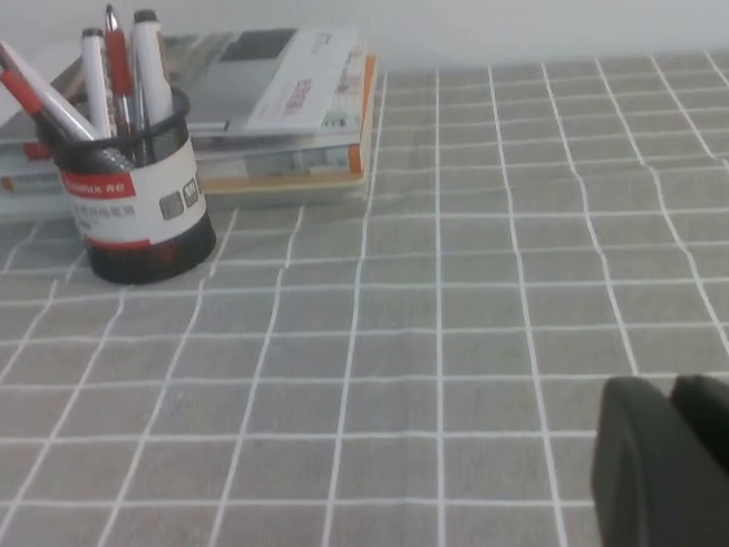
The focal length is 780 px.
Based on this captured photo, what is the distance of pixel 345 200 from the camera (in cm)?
56.7

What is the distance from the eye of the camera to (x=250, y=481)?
35.7 centimetres

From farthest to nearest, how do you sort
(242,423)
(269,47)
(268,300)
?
1. (269,47)
2. (268,300)
3. (242,423)

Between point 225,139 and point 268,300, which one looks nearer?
point 268,300

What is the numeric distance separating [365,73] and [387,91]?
9.8 cm

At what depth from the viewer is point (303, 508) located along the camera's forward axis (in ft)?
1.12

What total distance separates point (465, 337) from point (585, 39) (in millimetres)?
435

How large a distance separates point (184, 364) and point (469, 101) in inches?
14.98

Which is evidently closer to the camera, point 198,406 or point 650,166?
point 198,406

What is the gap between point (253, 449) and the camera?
0.37m

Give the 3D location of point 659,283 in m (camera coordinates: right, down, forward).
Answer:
(0.169, 0.006, 0.451)

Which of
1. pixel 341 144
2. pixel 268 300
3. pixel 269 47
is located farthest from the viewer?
pixel 269 47

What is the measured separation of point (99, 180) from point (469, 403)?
9.97 inches

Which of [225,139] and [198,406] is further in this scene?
[225,139]

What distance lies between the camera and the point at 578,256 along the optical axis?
1.579 ft

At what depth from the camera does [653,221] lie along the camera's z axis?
0.51m

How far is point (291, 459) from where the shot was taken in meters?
0.37

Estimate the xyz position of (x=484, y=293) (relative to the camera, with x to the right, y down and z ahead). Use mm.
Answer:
(71, 12, 459)

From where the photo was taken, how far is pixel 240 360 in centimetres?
43.0

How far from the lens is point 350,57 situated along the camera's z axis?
645mm

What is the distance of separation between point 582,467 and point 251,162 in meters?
0.32

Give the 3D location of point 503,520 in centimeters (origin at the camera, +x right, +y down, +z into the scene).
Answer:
(5.8, 10.3, 32.6)

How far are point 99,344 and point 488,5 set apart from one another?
48.5cm
